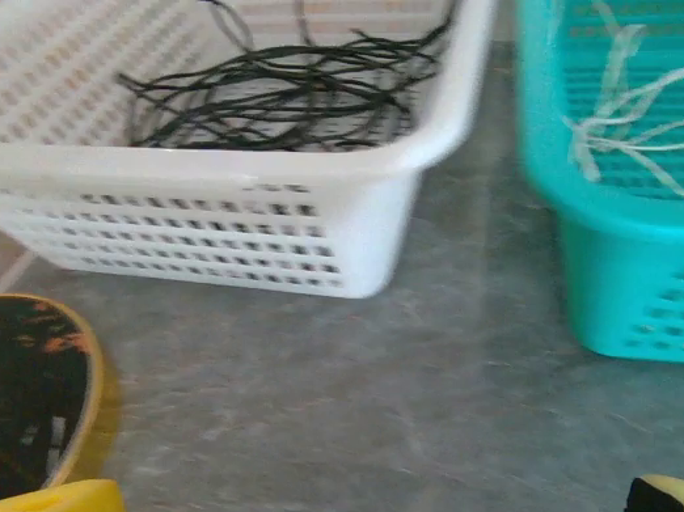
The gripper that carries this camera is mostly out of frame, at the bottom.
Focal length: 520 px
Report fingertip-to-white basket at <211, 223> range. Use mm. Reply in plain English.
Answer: Around 148 mm to the white basket at <211, 223>.
